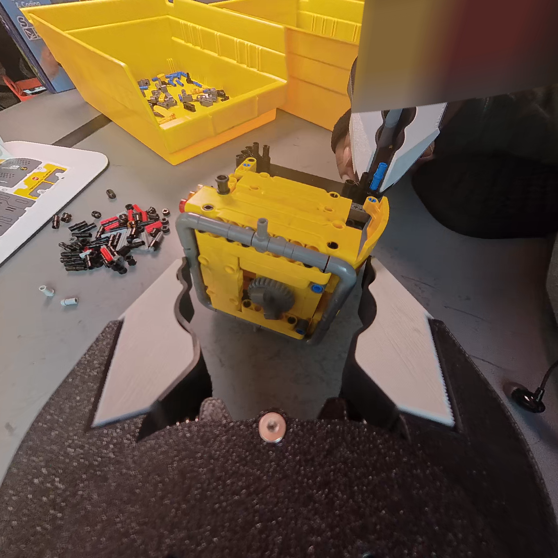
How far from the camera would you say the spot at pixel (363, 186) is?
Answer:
~0.162 m
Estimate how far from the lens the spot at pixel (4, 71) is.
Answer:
~1.651 m
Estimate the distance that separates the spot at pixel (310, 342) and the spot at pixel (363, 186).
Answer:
~0.114 m
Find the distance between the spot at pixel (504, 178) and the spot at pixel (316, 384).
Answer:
~0.317 m
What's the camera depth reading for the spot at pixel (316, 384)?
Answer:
~0.163 m
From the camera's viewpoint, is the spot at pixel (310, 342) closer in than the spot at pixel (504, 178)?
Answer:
yes
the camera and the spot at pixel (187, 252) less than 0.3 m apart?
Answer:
yes
